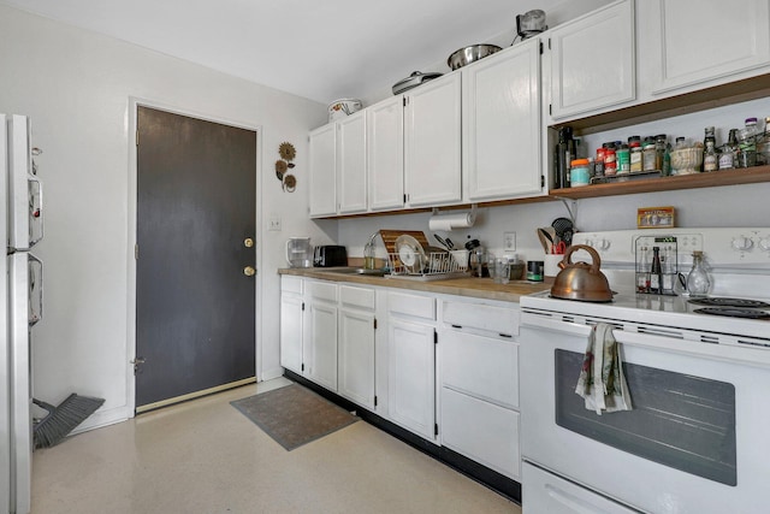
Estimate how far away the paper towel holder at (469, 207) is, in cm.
231.3
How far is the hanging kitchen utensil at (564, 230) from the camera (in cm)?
199.8
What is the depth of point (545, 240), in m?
2.01
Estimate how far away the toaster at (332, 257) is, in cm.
324.8
